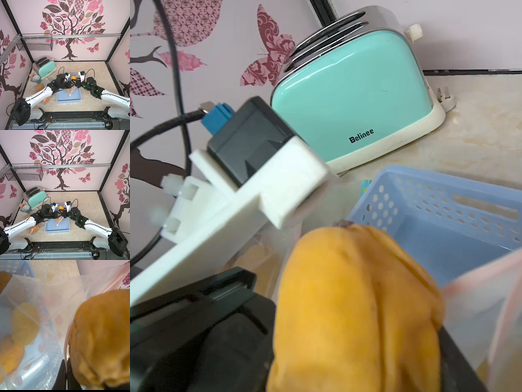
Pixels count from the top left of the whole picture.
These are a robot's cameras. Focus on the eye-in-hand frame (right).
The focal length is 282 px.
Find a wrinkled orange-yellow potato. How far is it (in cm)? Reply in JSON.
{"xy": [358, 314], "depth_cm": 6.8}
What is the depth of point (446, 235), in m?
0.353
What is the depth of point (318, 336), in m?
0.066
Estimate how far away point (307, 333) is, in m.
0.067
